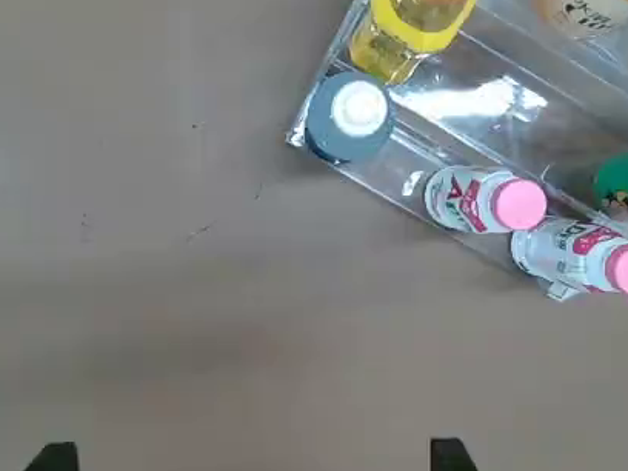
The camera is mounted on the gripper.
Compute the lateral displacement of the paler yellow bottle located at x=417, y=5 from the center of the fingertips.
A: 3 inches to the left B: 3 inches to the right
=> B: 3 inches to the right
Which one, up or down in the camera frame, makes the tool point straight at the paler yellow bottle located at x=417, y=5?
A: up B: down
=> A: up
What is the projected distance from the fingertips to the paler yellow bottle located at x=417, y=5 along the approach direction?
A: 9 inches B: 78 inches C: 18 inches D: 38 inches
=> A: 9 inches
